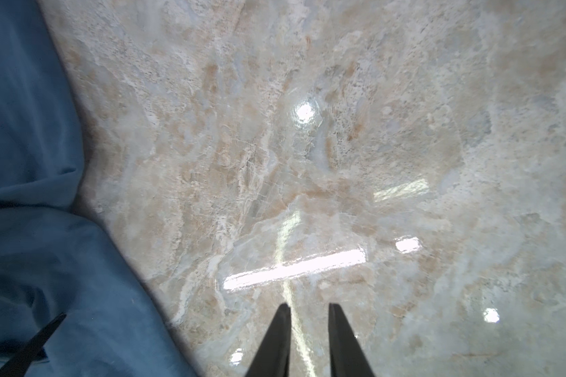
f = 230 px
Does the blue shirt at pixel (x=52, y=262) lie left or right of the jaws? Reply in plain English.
Left, that's it.
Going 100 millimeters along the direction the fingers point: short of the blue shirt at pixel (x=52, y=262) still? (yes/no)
no
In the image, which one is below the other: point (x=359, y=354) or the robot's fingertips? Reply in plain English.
In the image, point (x=359, y=354) is below the robot's fingertips.
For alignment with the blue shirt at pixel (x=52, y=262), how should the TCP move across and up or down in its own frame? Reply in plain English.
Go 208 millimeters to the left and 45 millimeters down.
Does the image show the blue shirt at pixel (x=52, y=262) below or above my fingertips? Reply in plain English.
In the image, the blue shirt at pixel (x=52, y=262) is above the fingertips.
